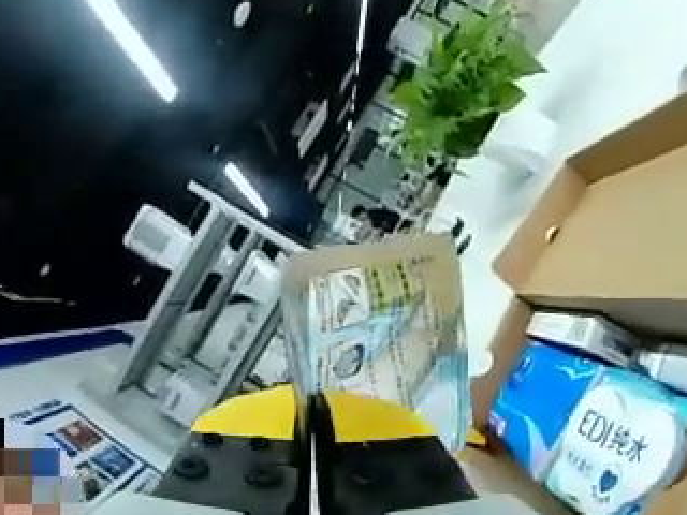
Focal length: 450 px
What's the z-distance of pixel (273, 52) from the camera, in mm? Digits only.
3694
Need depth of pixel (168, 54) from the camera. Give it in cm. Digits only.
255.7
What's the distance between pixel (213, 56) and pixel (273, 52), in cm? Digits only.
84.3
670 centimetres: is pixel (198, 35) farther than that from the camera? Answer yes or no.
no
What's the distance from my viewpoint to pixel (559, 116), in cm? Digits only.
78.9
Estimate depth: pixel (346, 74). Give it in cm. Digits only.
500.5
